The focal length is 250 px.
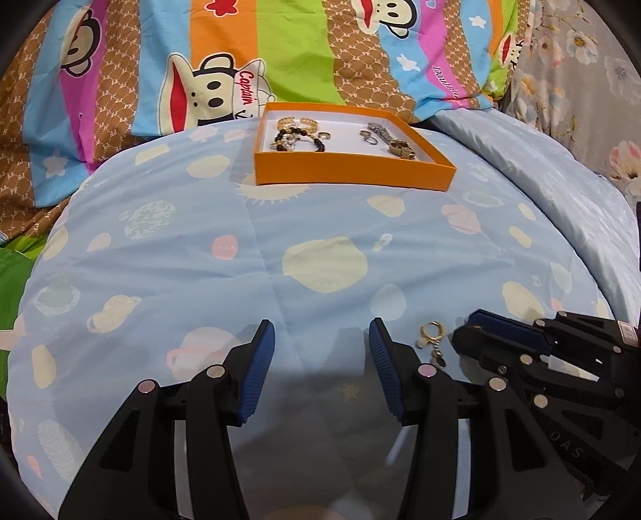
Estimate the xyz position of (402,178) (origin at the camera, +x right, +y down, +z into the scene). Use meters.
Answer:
(0.081, -0.080, 0.225)

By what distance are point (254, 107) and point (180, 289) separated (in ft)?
1.182

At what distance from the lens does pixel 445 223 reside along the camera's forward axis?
201 millimetres

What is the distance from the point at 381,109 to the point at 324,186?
1.048 feet

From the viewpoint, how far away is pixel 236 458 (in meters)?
0.081

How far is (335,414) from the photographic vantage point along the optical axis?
101 millimetres

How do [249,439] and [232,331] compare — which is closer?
[249,439]

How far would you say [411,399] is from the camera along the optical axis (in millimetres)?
66

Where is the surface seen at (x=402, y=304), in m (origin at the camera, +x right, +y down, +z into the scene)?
(0.050, 0.027, 0.144)

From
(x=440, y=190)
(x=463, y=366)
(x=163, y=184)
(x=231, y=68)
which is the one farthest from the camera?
(x=231, y=68)

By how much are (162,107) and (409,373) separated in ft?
1.635

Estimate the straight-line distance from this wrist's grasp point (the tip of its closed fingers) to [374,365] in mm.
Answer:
37

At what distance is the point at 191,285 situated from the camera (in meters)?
0.139

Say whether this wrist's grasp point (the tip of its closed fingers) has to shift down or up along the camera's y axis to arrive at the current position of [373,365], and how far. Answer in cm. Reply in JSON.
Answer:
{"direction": "down", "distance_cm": 2.0}

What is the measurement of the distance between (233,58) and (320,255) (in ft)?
1.413

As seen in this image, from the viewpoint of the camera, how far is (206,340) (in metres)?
0.118

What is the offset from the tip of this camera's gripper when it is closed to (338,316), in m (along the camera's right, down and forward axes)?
(0.011, -0.003, 0.005)

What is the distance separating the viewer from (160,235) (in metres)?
0.163

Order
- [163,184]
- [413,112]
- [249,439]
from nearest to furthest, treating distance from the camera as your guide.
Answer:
1. [249,439]
2. [163,184]
3. [413,112]

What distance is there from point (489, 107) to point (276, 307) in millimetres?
956

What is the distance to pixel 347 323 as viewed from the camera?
0.134 meters

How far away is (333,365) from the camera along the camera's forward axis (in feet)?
0.385

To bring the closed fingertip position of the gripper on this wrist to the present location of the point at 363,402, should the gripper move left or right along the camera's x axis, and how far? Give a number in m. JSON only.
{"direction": "right", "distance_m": 0.022}

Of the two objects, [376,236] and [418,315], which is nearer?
[418,315]

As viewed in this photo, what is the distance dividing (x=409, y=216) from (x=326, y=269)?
0.316ft

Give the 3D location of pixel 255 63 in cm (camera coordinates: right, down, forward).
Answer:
(-11.8, -36.0, 33.2)

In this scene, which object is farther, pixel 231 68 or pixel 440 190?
pixel 231 68
